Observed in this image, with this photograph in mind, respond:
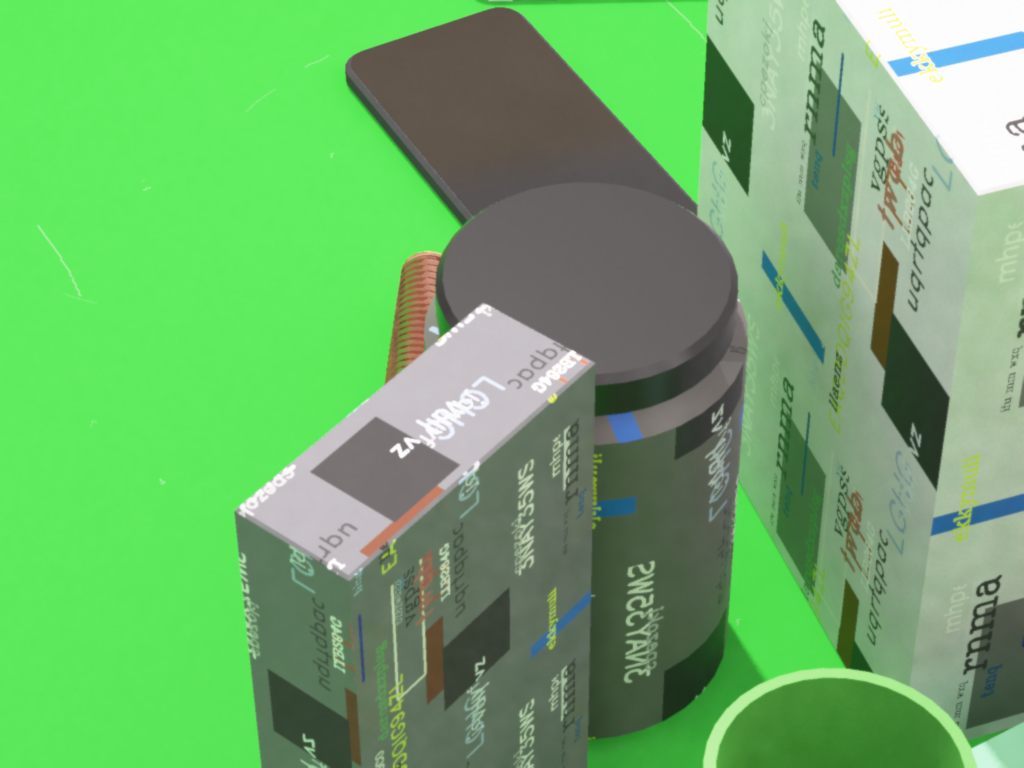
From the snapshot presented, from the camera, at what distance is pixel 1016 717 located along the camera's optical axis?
82.1 centimetres

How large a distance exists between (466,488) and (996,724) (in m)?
0.226

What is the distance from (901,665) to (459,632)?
156 millimetres

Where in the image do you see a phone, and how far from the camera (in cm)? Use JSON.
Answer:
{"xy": [498, 114], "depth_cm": 101.8}

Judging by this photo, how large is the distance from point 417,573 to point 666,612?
13.7 cm

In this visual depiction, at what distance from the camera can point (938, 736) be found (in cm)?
69.4

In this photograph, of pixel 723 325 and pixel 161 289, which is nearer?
pixel 723 325

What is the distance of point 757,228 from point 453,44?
0.256 m

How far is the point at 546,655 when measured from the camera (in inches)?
29.35

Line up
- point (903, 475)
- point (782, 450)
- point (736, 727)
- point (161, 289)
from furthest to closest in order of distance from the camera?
point (161, 289) > point (782, 450) > point (903, 475) > point (736, 727)

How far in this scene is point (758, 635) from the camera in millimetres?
851

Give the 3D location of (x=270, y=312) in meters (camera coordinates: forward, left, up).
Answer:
(0.955, 0.081, 0.024)

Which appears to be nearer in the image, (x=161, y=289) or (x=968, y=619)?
(x=968, y=619)

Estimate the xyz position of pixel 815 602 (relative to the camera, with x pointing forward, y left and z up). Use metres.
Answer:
(0.853, -0.091, -0.065)

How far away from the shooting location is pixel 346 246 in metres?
0.979

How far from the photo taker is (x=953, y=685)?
79.9cm

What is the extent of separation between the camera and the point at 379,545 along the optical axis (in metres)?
0.648

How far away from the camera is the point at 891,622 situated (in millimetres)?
794
